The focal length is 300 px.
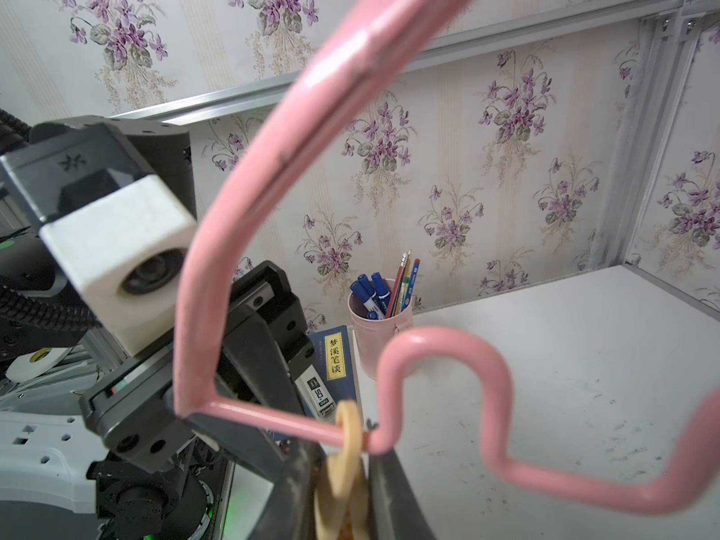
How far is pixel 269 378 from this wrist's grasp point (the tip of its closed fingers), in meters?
0.04

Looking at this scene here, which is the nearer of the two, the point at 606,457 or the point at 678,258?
the point at 606,457

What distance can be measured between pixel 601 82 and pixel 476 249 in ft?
1.01

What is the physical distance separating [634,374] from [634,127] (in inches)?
15.05

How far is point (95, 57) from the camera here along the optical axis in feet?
1.24

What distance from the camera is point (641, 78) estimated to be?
0.51m

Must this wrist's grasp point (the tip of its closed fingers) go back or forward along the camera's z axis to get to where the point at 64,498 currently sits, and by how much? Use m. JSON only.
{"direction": "forward", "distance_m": 0.131}

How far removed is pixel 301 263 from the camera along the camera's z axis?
1.877 feet

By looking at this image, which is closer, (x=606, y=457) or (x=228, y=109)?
(x=606, y=457)

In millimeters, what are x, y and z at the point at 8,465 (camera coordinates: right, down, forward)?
(-266, 137, 209)

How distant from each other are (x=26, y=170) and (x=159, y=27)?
0.45 m

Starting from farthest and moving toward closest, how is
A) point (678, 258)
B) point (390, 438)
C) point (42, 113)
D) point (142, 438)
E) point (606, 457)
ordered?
point (678, 258) → point (42, 113) → point (606, 457) → point (142, 438) → point (390, 438)

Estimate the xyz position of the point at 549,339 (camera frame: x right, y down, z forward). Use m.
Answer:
(0.288, 0.099, 0.490)

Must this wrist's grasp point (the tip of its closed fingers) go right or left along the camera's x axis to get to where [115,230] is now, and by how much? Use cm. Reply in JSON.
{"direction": "left", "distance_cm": 5.4}

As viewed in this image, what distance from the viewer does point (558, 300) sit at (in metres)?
0.56

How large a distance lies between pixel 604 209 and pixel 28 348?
82.7 cm

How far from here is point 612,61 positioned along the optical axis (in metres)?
0.50

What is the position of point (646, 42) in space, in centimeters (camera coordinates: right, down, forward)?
(43.0, -32.1, 48.8)

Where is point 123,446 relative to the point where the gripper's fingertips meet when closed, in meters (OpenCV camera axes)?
(-0.087, 0.014, 0.017)

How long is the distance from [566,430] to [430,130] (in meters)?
0.43

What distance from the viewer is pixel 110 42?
14.76 inches

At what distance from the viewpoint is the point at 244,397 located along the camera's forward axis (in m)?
0.13

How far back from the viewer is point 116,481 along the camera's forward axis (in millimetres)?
237

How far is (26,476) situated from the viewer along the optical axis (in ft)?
0.70

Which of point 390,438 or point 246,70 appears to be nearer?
point 390,438

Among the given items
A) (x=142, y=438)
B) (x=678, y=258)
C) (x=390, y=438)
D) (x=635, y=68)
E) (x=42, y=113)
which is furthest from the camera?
(x=678, y=258)

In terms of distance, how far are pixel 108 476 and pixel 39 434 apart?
0.07 metres
